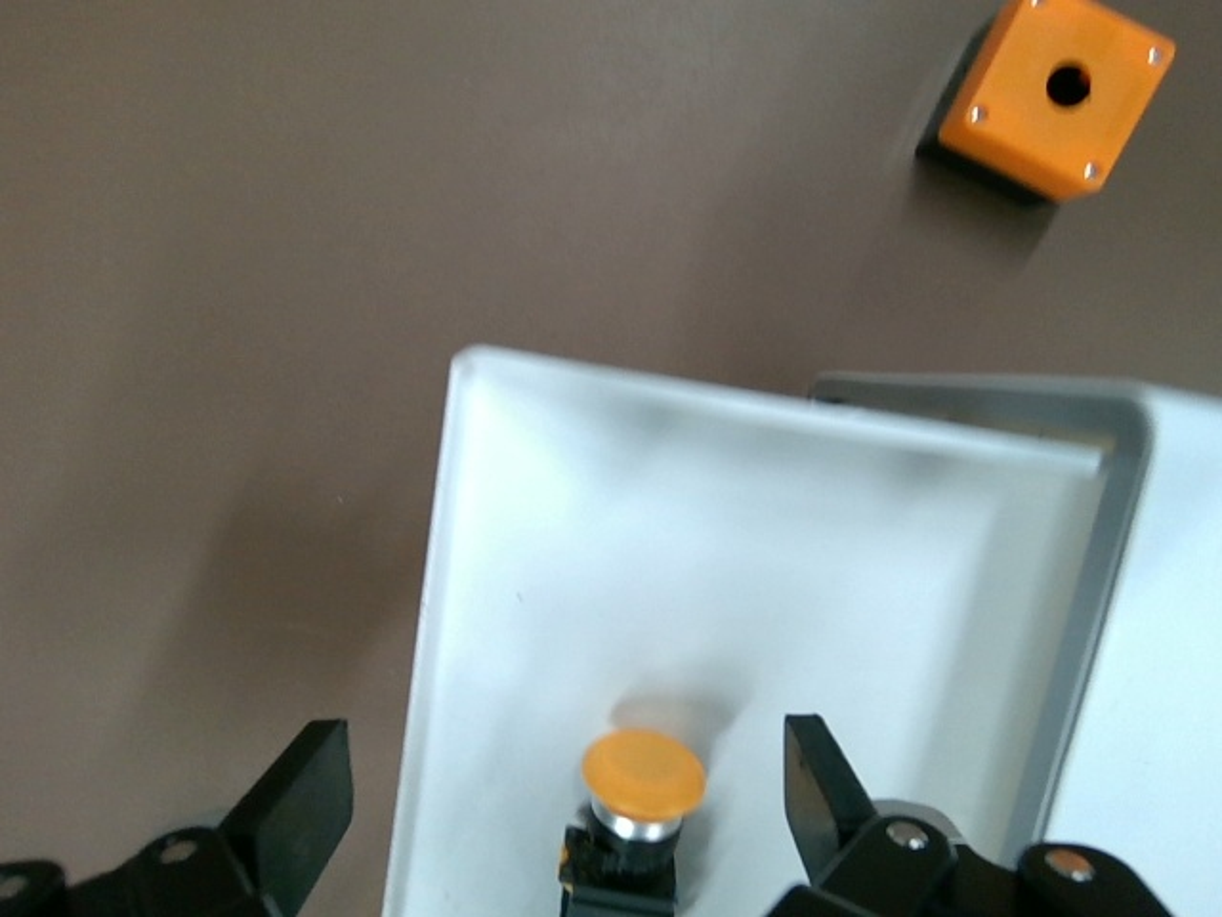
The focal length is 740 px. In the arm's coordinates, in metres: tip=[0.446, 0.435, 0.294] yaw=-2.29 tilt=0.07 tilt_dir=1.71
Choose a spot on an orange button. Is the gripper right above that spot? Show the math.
Orange button: pixel (642, 774)
Going straight down, the gripper lands at: (590, 607)
Error right in the picture ≈ 0.017 m
Error up in the picture ≈ -0.045 m
Picture right, in the arm's axes = (cos(yaw), sin(yaw)) = (cos(-2.29), sin(-2.29)) = (-0.659, -0.752)
Picture up, in the arm's axes = (-sin(yaw), cos(yaw)) = (0.752, -0.659)
Move = error right × picture right + error up × picture up = 0.017 × (-0.659, -0.752) + (-0.045) × (0.752, -0.659) = (-0.045, 0.017) m
New position = tip + move = (0.446, 0.435) + (-0.045, 0.017) = (0.401, 0.452) m
Length of the move = √((-0.045)² + 0.017²) = 0.048 m
Lined up (within 0.02 m)? 0.048 ≥ 0.02, so no
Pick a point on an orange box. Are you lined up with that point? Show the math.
Orange box: pixel (1062, 77)
Going straight down, the gripper lands at: (590, 607)
Error right in the picture ≈ 0.223 m
Error up in the picture ≈ 0.210 m
Picture right, in the arm's axes = (cos(yaw), sin(yaw)) = (cos(-2.29), sin(-2.29)) = (-0.659, -0.752)
Picture up, in the arm's axes = (-sin(yaw), cos(yaw)) = (0.752, -0.659)
Move = error right × picture right + error up × picture up = 0.223 × (-0.659, -0.752) + 0.210 × (0.752, -0.659) = (0.011, -0.306) m
New position = tip + move = (0.446, 0.435) + (0.011, -0.306) = (0.457, 0.129) m
Length of the move = √(0.011² + (-0.306)²) = 0.306 m
Lined up (within 0.02 m)? 0.306 ≥ 0.02, so no
